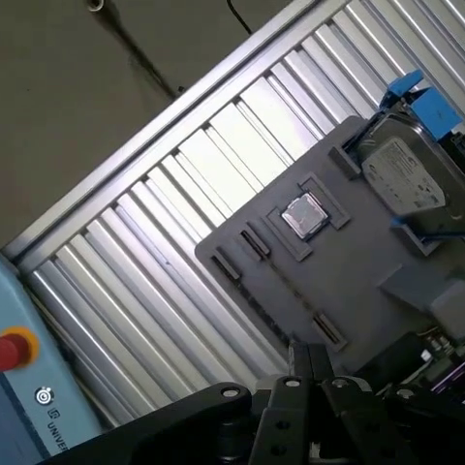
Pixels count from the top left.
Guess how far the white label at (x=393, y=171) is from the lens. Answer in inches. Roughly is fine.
12 inches, roughly.
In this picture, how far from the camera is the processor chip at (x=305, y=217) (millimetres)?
I'd estimate 356 millimetres.
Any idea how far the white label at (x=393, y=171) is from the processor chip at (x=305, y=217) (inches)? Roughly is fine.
Roughly 4 inches in a straight line.
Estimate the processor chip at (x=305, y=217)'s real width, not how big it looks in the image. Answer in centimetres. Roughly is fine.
It's about 3 centimetres across.
